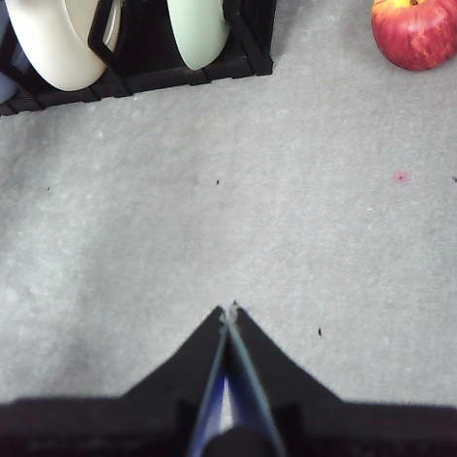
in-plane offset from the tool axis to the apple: 13.3 cm right, then 9.0 cm up.
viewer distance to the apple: 31.0 cm.
